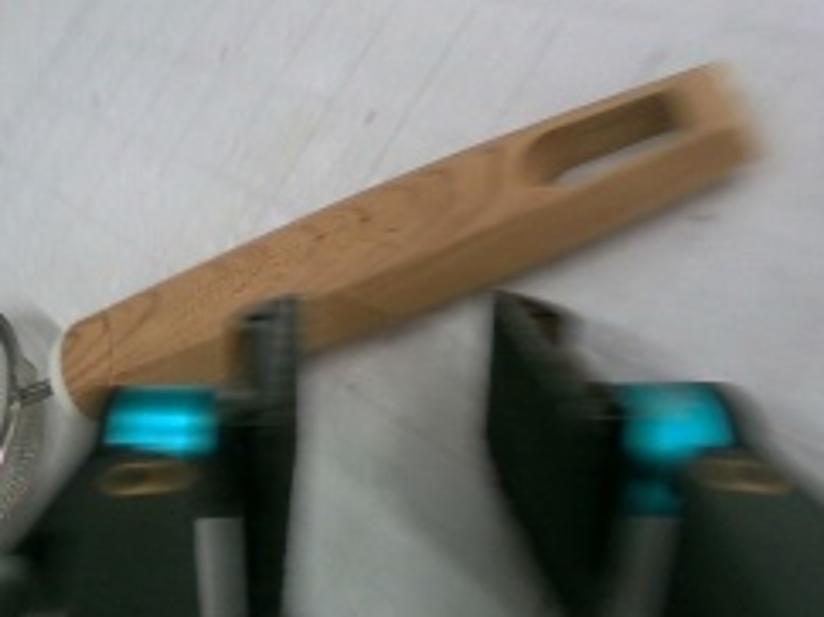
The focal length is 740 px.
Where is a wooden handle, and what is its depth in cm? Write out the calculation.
Position in the image: (488, 213)
Endpoints: (65, 383), (738, 113)
Size in the image = sqrt((738 - 65)**2 + (383 - 113)**2) = 725 px
Physical size ~ 11.4 cm
Depth = focal length * physical size / size in the image = 740 * 11.4 / 725 = 11.6 cm
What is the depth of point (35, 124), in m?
0.22
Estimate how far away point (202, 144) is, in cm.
17.5
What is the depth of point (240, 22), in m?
0.18
